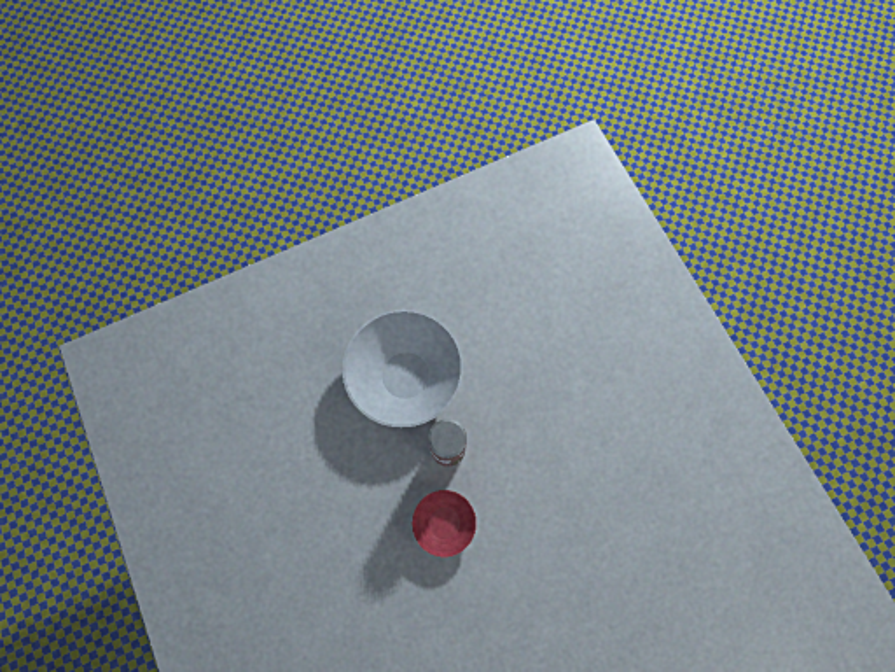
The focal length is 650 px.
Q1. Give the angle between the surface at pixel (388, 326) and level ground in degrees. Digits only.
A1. 51

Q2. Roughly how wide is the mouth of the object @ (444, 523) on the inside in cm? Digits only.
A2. 9.2

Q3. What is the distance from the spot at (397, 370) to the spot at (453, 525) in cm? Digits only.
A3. 25.6

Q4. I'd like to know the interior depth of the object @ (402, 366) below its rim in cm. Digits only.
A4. 5.8

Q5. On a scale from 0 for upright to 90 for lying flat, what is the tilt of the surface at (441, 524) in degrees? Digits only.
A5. 90

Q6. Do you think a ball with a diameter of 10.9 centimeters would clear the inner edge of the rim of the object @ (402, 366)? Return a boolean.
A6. true

